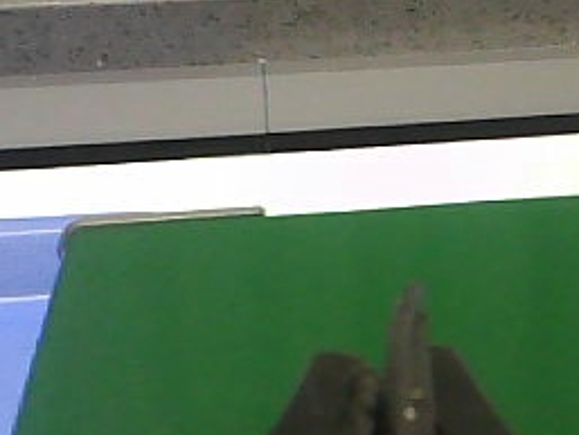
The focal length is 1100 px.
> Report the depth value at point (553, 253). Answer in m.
0.407 m
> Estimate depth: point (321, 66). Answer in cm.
59.3 cm
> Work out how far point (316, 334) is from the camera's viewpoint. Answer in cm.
38.1 cm
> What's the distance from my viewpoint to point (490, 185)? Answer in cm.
57.5 cm
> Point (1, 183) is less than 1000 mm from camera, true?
Yep
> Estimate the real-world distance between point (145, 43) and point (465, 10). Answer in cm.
16.9 cm
